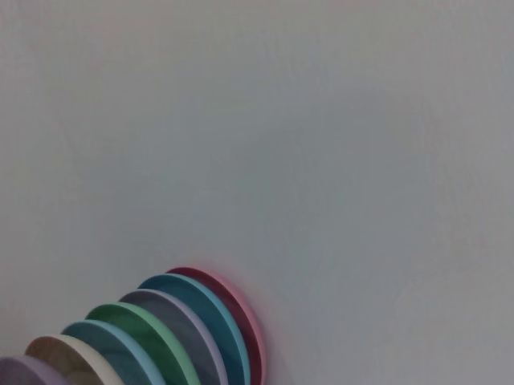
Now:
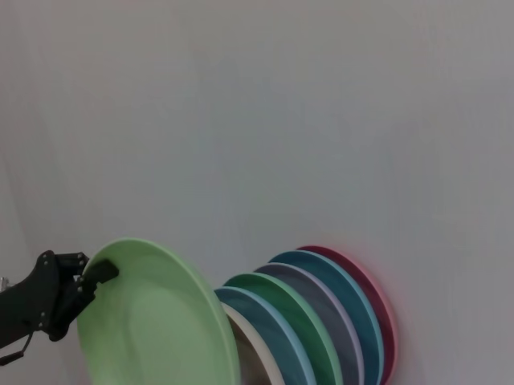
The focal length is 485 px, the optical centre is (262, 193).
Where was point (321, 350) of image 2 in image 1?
[179, 370]
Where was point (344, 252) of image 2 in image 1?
[207, 268]
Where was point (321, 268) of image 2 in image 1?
[182, 286]
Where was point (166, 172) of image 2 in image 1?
[20, 198]
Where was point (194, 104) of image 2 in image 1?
[46, 124]
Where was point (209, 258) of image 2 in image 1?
[73, 287]
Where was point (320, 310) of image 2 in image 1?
[180, 330]
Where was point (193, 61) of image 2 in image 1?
[42, 79]
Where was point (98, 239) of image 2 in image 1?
out of view
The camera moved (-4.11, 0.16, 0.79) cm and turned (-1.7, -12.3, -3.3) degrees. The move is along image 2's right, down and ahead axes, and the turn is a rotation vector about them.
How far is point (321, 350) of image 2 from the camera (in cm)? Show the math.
In image 1: (179, 370)
Lens distortion: small
Without the rotation = (179, 370) rotated by (1.7, 12.3, 3.3) degrees = (275, 349)
Shift in x = 275 − 321 = -46 px
Pixels from centre = 275 − 262 = 13 px
Depth = (focal length × move right − pixels from centre × move ahead) / shift = (485 × (-4.11) − 13 × 0.79) / (-46) = (-1993.35 − 10.27) / (-46) = -2003.62 / (-46) = 43.6 cm
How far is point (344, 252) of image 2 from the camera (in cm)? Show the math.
In image 1: (207, 268)
Lens distortion: small
Without the rotation = (207, 268) rotated by (1.7, 12.3, 3.3) degrees = (308, 253)
Shift in x = 308 − 344 = -36 px
Pixels from centre = 308 − 262 = 46 px
Depth = (focal length × move right − pixels from centre × move ahead) / shift = (485 × (-4.11) − 46 × 0.79) / (-36) = (-1993.35 − 36.34) / (-36) = -2029.69 / (-36) = 56.4 cm
